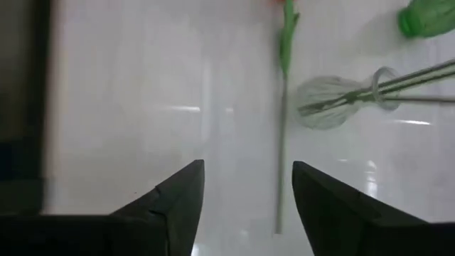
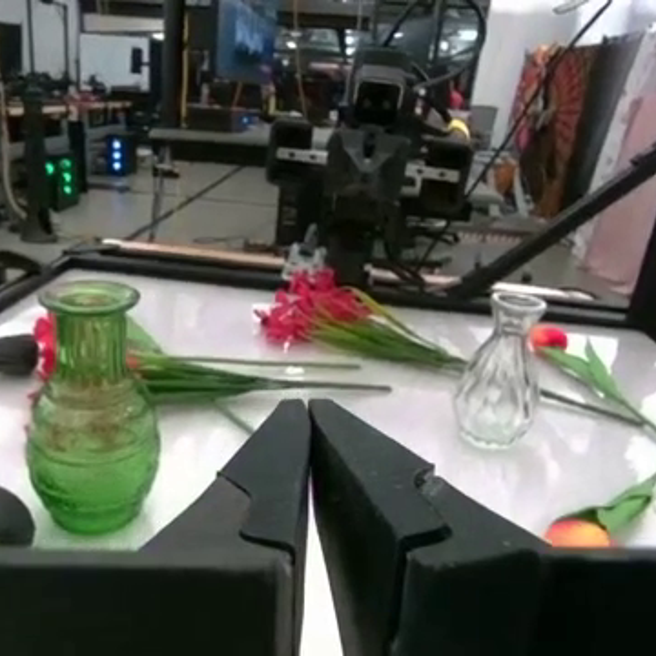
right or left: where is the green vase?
left
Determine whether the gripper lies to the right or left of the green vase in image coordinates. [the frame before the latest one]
left
